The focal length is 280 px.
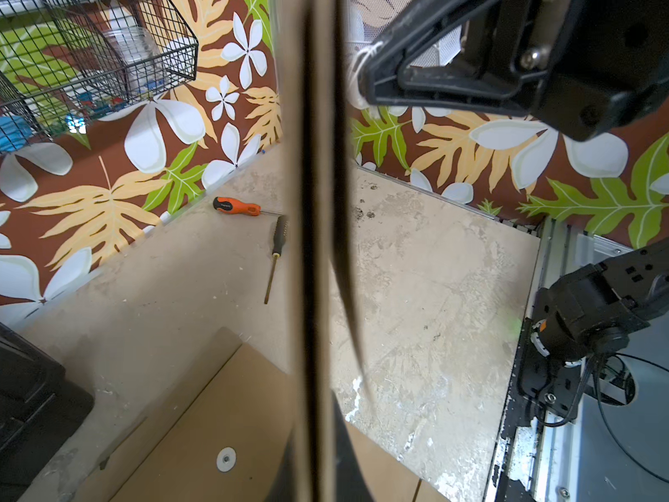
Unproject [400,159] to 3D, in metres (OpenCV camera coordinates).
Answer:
(0.176, -0.232, 0.768)

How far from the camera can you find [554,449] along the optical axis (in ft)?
1.247

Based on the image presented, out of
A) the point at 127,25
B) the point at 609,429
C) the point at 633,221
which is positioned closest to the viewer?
the point at 609,429

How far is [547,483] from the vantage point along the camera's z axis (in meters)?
0.358

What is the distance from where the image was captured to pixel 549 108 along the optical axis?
127 millimetres

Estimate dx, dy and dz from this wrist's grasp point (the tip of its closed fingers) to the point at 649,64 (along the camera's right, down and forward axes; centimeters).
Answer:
(11.0, -10.8, 0.3)

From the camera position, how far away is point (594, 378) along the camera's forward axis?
430 mm

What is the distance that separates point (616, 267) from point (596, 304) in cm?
4.7

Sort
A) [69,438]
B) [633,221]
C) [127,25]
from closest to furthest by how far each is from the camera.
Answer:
[69,438] < [127,25] < [633,221]

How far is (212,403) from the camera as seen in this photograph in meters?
0.394

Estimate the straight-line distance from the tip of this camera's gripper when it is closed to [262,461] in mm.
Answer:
339

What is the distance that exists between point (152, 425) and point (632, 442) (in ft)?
2.090

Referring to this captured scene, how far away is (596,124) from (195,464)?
0.471 meters

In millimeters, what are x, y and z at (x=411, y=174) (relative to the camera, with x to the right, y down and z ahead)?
(209, -196, 779)

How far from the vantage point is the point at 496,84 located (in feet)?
0.414

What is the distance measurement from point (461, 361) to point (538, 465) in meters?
0.135

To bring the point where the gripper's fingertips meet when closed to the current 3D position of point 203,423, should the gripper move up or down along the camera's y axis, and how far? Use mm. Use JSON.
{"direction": "down", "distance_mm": 171}

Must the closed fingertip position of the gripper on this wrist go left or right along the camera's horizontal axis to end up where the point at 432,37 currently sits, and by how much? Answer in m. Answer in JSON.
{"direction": "right", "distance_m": 0.040}

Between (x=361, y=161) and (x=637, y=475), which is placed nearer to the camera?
(x=637, y=475)

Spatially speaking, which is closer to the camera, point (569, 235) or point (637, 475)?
point (637, 475)

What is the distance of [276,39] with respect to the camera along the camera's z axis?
73.8 centimetres

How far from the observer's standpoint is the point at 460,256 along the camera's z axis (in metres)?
0.580

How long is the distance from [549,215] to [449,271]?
11.44 inches

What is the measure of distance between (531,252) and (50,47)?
0.884 meters

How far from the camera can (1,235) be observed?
423 mm

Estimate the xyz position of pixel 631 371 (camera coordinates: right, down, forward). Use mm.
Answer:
(443, 168, 445)

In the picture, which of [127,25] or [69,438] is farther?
[127,25]
